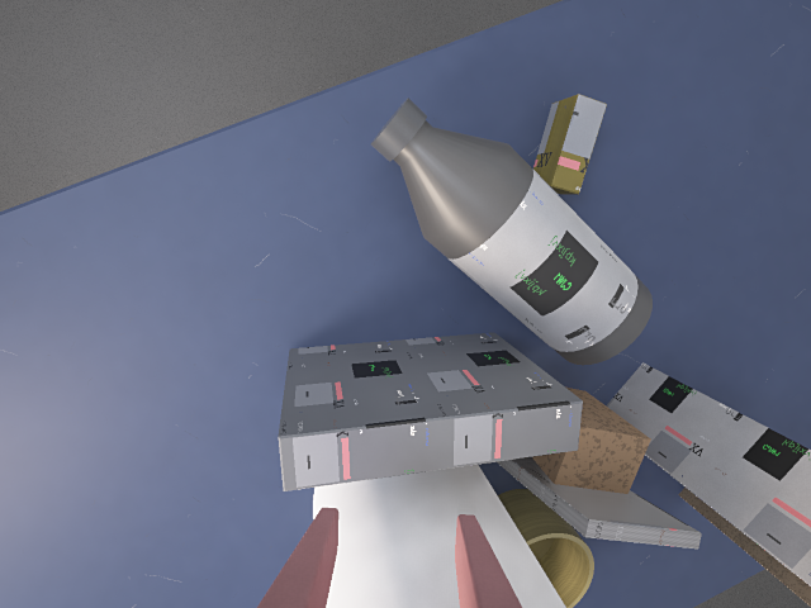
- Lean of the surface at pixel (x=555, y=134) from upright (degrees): 0
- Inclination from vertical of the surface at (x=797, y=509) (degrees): 0
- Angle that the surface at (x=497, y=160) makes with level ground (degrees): 43
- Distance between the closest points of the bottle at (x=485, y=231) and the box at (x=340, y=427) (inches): 0.6
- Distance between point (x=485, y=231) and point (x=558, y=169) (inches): 2.9
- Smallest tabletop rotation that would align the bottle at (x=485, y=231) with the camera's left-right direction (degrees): 40
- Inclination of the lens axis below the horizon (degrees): 71
